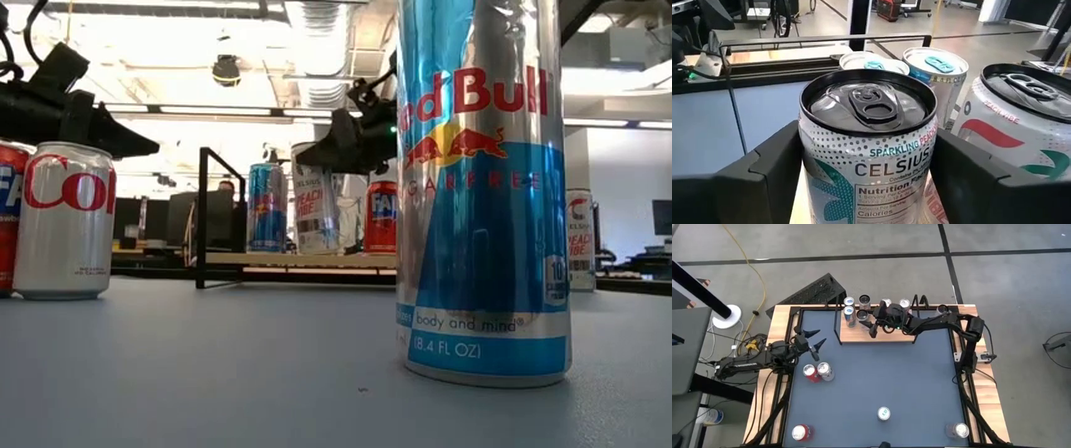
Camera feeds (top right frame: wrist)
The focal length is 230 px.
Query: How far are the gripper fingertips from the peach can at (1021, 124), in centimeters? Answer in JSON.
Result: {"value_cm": 6.7}
